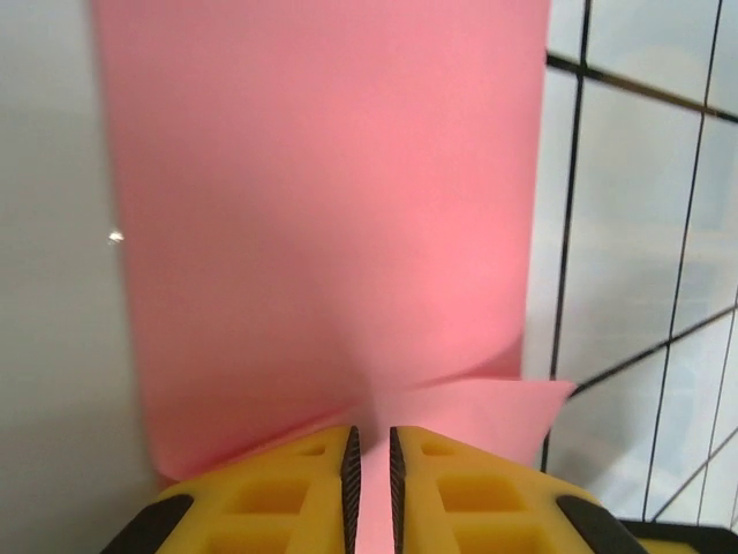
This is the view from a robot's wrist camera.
does the spot at [668, 305] sit further than 40cm away from the lens
No.
Give me the depth of the spot at [690, 23].
16.3cm.
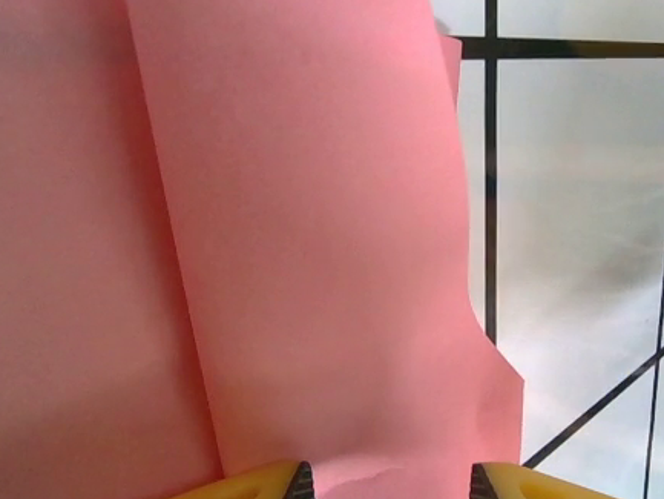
does the spot at [571, 340] sit further than 20cm away from the lens
No.
Give me the depth of the spot at [424, 91].
10.0cm.
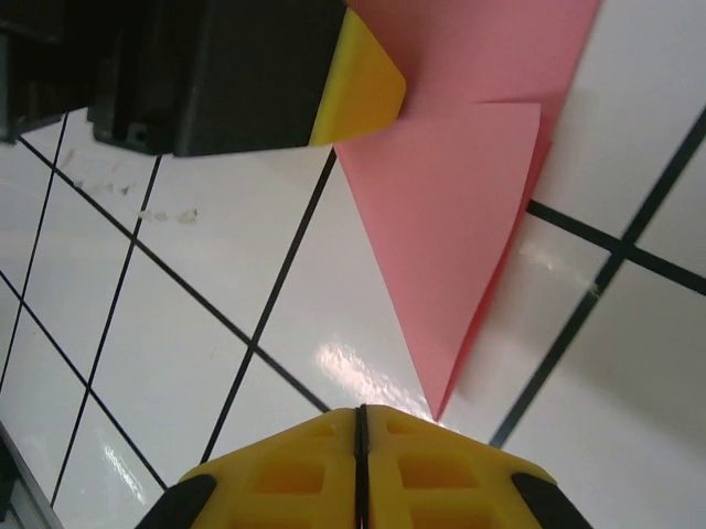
does the spot at [289, 405] sit further than 40cm away from the lens
No.
Give me the depth of the spot at [103, 183].
24.8cm.
